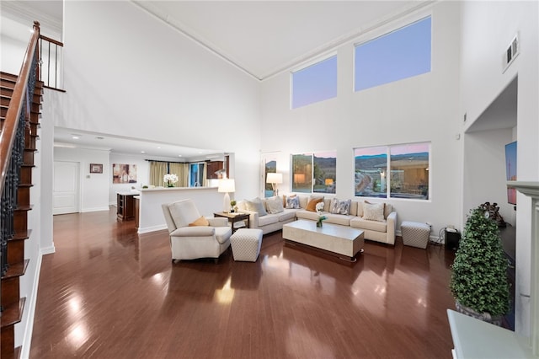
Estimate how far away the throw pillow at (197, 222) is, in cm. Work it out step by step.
Edge pixels: (188, 225), (209, 224)
Real size ≈ 36.0 cm
Size in the image = sqrt((209 - 188)^2 + (225 - 224)^2) = 21 px
Focal length ≈ 200 px
Distance from the camera = focal length * real size / size in the image = 200 * 36.0 / 21 = 342.9 cm
